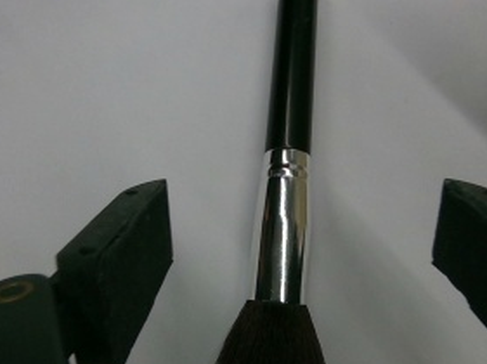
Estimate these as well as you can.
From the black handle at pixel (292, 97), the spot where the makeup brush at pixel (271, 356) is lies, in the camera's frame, 0.8 centimeters left, 7.9 centimeters down and 3.2 centimeters back.
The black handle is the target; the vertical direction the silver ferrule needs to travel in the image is up.
